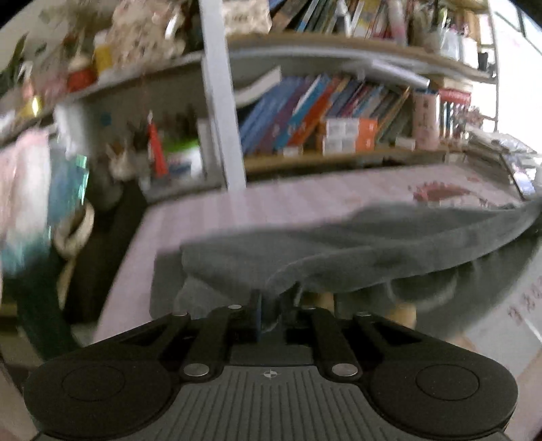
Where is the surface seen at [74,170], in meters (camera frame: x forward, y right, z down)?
(0.291, -0.301, -0.098)

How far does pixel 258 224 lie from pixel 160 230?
0.171m

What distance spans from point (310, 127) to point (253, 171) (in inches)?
6.95

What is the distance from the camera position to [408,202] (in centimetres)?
41.1

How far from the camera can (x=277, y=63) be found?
1.965ft

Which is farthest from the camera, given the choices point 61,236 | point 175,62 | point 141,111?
point 141,111

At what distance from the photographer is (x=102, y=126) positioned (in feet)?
2.039

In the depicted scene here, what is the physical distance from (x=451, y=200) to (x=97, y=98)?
3.135 ft

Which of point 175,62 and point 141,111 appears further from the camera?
point 141,111

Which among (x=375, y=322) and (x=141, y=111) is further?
(x=141, y=111)

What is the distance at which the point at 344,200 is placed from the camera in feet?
1.410

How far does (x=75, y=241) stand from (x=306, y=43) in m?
0.609

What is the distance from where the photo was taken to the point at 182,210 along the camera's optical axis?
459 millimetres

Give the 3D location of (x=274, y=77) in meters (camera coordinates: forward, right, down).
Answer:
(0.463, 0.007, -0.333)

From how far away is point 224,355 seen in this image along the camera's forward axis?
67mm

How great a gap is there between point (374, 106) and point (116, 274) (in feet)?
2.263

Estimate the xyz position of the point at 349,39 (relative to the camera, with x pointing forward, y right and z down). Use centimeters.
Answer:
(41.4, 17.0, -42.6)

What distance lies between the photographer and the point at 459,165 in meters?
0.592

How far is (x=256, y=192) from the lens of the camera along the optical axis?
1.618ft

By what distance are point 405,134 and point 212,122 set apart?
533 millimetres

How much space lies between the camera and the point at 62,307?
23.8 centimetres

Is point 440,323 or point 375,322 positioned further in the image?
point 440,323

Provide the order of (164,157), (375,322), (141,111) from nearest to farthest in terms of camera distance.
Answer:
(375,322) < (164,157) < (141,111)
